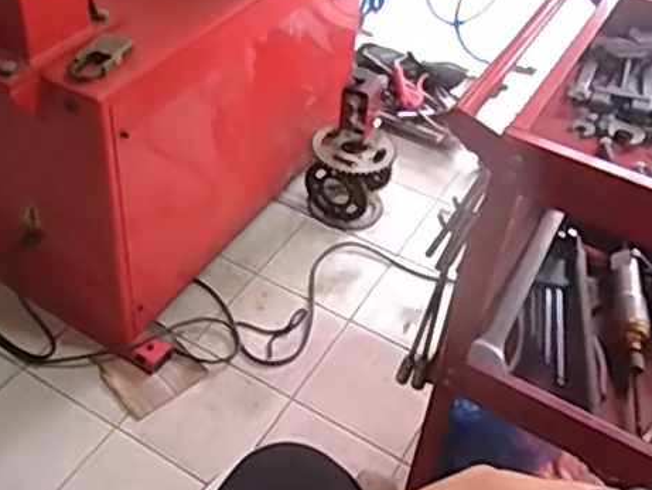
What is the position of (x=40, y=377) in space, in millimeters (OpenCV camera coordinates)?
(-480, 220, 1324)

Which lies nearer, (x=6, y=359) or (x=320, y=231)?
(x=6, y=359)

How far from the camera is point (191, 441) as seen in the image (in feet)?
4.239

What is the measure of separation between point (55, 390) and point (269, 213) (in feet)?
1.894

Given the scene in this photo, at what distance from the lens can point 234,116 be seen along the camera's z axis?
1902 millimetres

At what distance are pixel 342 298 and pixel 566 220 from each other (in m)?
0.555

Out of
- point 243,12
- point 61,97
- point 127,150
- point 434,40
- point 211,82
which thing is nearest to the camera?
point 61,97

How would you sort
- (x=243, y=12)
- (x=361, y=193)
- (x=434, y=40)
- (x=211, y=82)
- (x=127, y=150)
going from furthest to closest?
(x=434, y=40) > (x=211, y=82) > (x=361, y=193) > (x=127, y=150) > (x=243, y=12)

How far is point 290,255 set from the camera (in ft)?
5.286

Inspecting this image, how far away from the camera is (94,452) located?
126.5cm

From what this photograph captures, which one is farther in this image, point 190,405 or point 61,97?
point 190,405

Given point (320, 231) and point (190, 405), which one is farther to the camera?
point (320, 231)

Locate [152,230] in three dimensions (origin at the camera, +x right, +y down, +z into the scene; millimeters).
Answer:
(-332, -29, 1499)

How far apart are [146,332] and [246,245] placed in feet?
1.001

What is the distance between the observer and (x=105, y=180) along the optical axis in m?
1.138

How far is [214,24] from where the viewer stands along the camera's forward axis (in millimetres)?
1211

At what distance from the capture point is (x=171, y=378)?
4.449 ft

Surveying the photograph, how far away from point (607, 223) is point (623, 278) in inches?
2.93

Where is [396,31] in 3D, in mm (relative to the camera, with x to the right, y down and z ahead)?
(203, -628, 2346)

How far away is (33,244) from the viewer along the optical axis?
1303 millimetres

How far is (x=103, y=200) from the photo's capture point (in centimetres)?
116.7

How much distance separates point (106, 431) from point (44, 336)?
0.737 ft

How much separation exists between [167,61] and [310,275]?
57.8 cm
